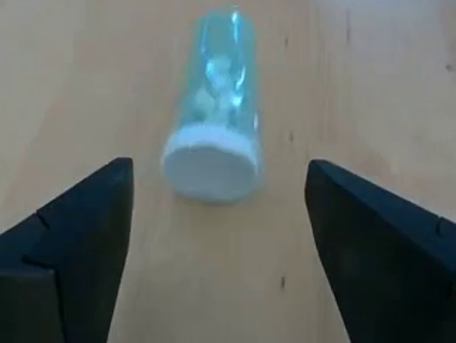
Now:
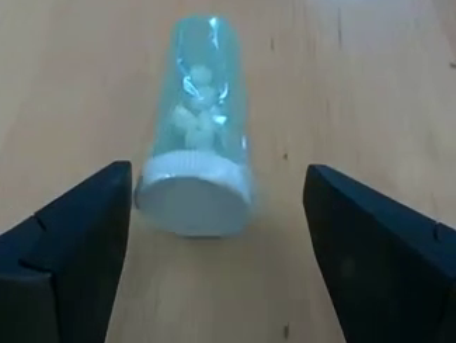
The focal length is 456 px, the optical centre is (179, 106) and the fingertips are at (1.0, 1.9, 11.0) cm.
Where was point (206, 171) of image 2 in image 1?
[222, 143]
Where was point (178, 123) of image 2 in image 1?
[199, 104]
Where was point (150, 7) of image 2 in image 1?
[177, 3]
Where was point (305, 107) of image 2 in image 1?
[312, 98]
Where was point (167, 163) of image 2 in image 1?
[188, 135]
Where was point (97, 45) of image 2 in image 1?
[127, 37]
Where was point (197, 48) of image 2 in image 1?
[218, 41]
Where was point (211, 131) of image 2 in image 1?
[227, 111]
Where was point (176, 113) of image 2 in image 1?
[197, 95]
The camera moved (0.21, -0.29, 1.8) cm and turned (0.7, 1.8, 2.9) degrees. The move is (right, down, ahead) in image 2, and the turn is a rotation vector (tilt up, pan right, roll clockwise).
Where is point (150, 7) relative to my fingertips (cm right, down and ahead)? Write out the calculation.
In image 1: (177, 3)
Lens distortion: small
Corrected for the turn = (177, 3) rotated by (-0.7, -1.8, -2.9) degrees = (158, 9)
Parallax in x = 158 − 150 = 8 px, too small to triangulate
Depth ≈ 18.2 cm
Right of the camera = (x − centre x) × depth / focal length = (150 − 179) × 18.2 / 456 = -1.2 cm
Down from the camera = (y − centre y) × depth / focal length = (7 − 106) × 18.2 / 456 = -4.0 cm
Offset = (right, down, depth) − fingertips = (-1.2, -4.0, 18.2) − (1.0, 1.9, 11.0) = (-2.2, -5.9, 7.2) cm
Would the fingertips close on that exact spot? no
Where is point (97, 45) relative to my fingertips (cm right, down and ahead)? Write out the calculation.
In image 1: (127, 37)
Lens distortion: small, but the shift is too small to rely on once the turn is undone
Depth ≈ 16.8 cm
Right of the camera = (x − centre x) × depth / focal length = (97 − 179) × 16.8 / 456 = -3.0 cm
Down from the camera = (y − centre y) × depth / focal length = (45 − 106) × 16.8 / 456 = -2.2 cm
Offset = (right, down, depth) − fingertips = (-3.0, -2.2, 16.8) − (1.0, 1.9, 11.0) = (-4.0, -4.1, 5.8) cm
Would the fingertips close on that exact spot? no
